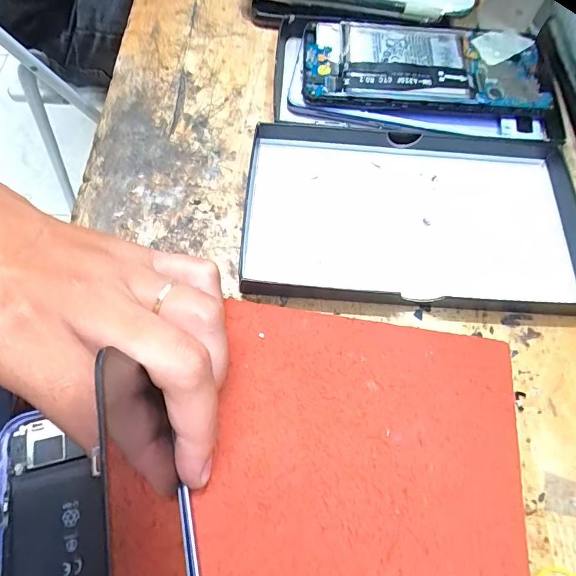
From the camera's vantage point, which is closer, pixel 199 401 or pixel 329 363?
pixel 199 401

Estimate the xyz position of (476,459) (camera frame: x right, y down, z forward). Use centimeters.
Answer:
(8.2, 7.4, 17.3)

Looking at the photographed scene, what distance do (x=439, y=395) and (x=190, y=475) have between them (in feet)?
0.372

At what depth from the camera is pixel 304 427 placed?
0.582ft

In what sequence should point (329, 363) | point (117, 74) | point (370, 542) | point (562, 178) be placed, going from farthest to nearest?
1. point (117, 74)
2. point (562, 178)
3. point (329, 363)
4. point (370, 542)

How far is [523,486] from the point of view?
0.173m

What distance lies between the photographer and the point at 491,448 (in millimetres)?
175

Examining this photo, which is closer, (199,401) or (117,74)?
(199,401)

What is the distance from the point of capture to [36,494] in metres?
0.158

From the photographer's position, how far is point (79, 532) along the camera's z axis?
0.152 metres

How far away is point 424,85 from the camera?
243 millimetres

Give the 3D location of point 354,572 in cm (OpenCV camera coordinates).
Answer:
(2.6, 11.1, 15.6)

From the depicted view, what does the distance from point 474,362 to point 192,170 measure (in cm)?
18.5

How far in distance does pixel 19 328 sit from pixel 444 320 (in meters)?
0.183

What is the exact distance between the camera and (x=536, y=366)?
0.195 metres

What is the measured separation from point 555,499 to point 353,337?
0.357 feet

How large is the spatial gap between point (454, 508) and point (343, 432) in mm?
53

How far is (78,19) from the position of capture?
1.778ft

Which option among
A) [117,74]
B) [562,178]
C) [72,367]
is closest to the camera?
[72,367]

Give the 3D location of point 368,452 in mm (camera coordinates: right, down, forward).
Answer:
(35, 71, 173)

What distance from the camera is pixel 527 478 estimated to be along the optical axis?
17.5cm

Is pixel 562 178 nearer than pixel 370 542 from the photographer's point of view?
No

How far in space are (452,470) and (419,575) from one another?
42 millimetres
